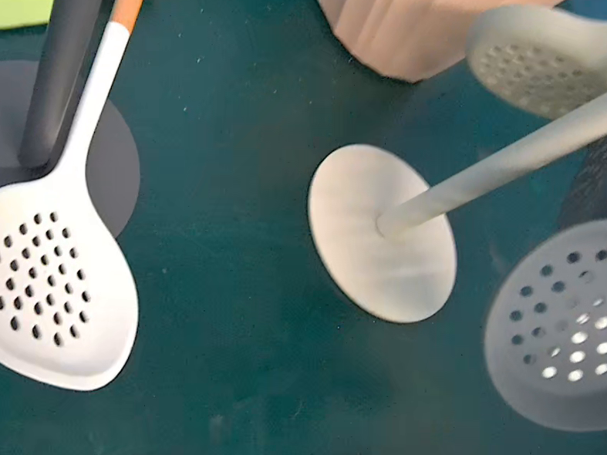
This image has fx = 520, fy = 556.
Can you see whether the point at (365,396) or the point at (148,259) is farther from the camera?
the point at (365,396)
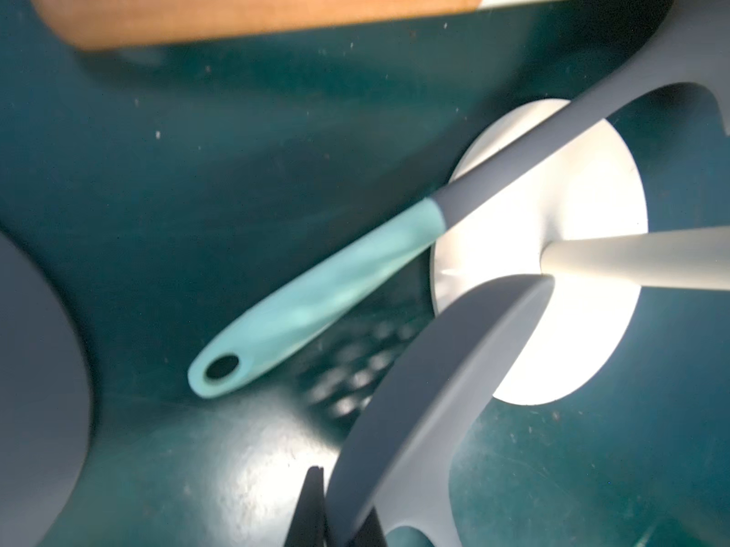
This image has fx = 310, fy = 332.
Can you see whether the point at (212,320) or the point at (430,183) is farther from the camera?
the point at (430,183)
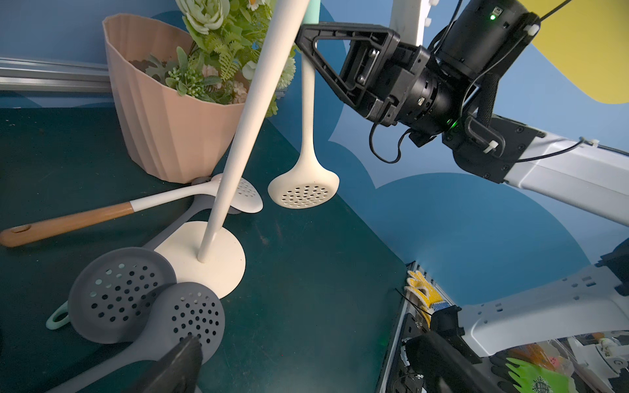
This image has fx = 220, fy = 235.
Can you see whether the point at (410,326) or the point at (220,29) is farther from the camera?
the point at (410,326)
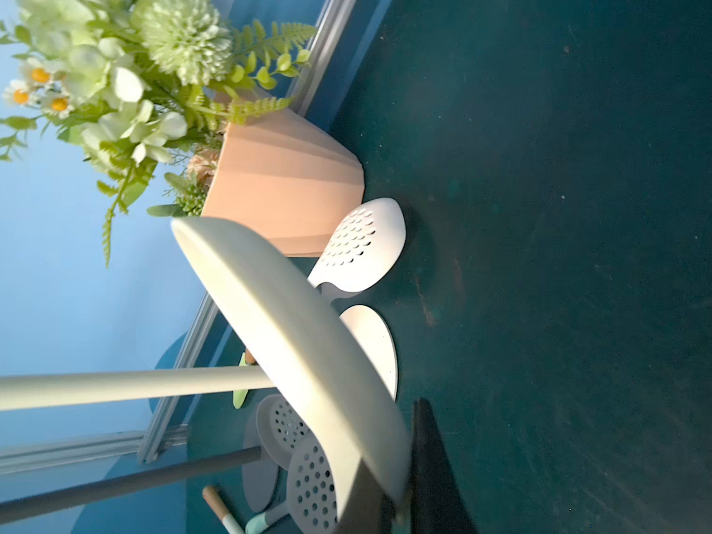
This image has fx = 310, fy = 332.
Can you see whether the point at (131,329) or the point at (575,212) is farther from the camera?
the point at (131,329)
